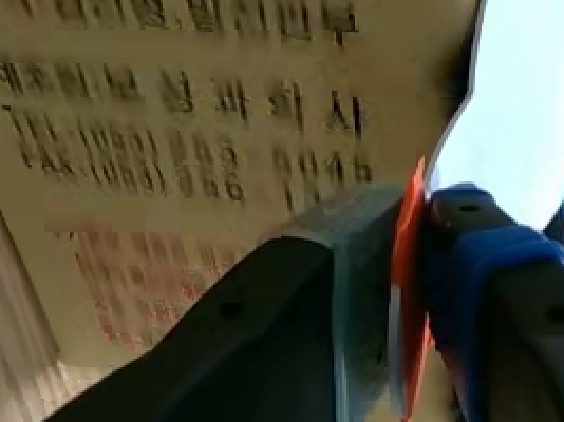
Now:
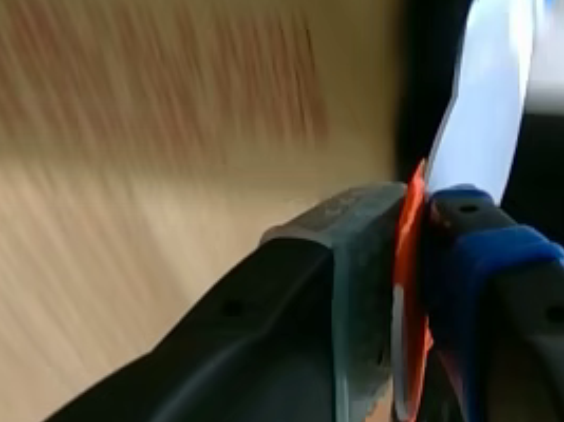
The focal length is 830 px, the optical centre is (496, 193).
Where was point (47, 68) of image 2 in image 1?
[156, 295]
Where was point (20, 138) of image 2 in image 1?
[116, 351]
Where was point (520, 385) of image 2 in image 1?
on the gripper
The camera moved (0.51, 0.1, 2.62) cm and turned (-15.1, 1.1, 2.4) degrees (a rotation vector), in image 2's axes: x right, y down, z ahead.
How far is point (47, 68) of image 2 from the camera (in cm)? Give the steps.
Same point in image 1: (156, 295)
Lens distortion: too large to triangulate
Depth: about 14.7 cm
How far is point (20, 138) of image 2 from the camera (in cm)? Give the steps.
Same point in image 1: (116, 351)
Lens distortion: too large to triangulate
Depth: about 16.4 cm
